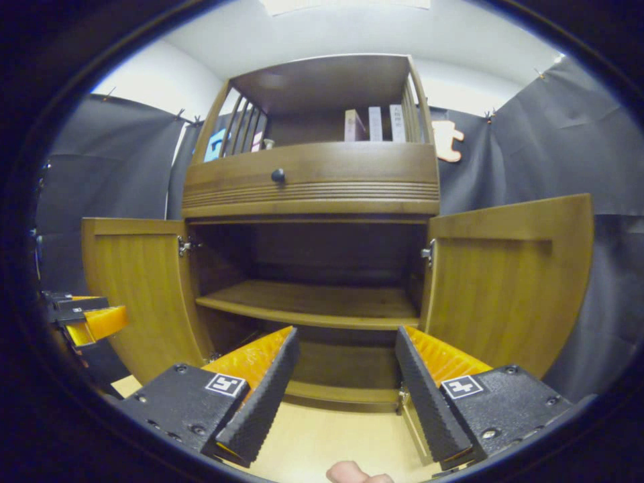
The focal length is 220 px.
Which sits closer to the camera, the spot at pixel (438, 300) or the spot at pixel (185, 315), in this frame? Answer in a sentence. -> Measured from the camera, the closer of the spot at pixel (438, 300) and the spot at pixel (185, 315) is the spot at pixel (438, 300).
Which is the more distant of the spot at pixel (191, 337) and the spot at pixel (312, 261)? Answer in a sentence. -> When the spot at pixel (191, 337) and the spot at pixel (312, 261) are compared by camera distance, the farther is the spot at pixel (312, 261).
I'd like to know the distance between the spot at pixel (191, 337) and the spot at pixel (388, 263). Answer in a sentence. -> Measured in 3D, the distance from the spot at pixel (191, 337) to the spot at pixel (388, 263) is 24.5 inches.
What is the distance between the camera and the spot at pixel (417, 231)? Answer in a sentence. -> The spot at pixel (417, 231) lies at roughly 17.2 inches from the camera.
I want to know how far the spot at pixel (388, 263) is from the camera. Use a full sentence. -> The distance from the camera to the spot at pixel (388, 263) comes out to 24.8 inches.
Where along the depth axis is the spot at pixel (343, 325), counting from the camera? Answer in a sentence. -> Along the camera's viewing axis, the spot at pixel (343, 325) is 14.0 inches out.
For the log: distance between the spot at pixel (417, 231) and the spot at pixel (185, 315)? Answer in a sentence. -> Going straight from the spot at pixel (417, 231) to the spot at pixel (185, 315) covers 24.0 inches.
